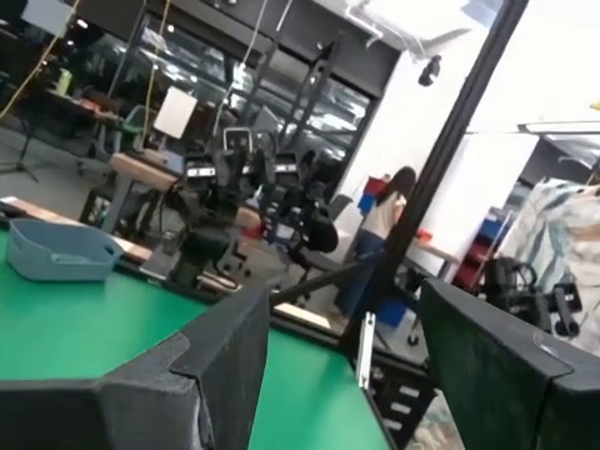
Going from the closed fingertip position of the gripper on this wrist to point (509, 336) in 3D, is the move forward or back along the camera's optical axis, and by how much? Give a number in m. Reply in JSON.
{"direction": "back", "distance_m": 0.039}

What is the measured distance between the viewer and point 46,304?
1.856 feet

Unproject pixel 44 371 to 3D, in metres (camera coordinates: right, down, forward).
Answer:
(-0.281, 0.161, 0.444)

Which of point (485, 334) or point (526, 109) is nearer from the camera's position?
point (485, 334)

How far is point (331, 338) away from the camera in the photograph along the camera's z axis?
35.20 inches

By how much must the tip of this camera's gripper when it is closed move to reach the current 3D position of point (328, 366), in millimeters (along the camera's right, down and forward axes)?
(43, 256, 675)

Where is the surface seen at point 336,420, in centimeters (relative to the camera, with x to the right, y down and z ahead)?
(5.7, 30.1, 61.7)

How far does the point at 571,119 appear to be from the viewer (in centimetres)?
276.9

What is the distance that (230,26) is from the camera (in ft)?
12.97

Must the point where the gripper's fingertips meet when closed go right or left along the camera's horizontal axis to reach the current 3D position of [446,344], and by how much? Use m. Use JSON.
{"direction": "right", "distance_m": 0.020}

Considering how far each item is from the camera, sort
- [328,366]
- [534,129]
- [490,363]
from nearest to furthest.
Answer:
[490,363] < [328,366] < [534,129]

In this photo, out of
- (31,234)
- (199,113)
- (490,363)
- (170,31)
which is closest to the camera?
(490,363)

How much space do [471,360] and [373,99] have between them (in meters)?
4.36

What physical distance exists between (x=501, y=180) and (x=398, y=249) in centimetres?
304.5

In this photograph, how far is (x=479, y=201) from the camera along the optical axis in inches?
135.55

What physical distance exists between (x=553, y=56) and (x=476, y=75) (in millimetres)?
2975

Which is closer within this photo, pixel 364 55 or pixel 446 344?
pixel 446 344

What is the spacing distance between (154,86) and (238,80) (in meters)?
0.82

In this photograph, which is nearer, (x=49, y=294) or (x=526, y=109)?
(x=49, y=294)

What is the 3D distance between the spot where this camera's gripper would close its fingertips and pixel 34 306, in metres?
0.58

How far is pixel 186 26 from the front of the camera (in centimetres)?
394.7

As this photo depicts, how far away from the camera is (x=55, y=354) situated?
47.8cm

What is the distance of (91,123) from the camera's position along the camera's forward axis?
427.7 centimetres

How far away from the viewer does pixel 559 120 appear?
111.49 inches

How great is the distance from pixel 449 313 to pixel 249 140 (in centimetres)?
60.4

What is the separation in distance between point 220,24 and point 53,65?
169.0cm

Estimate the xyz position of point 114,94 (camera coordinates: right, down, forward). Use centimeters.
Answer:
(-183.6, -129.2, 402.5)
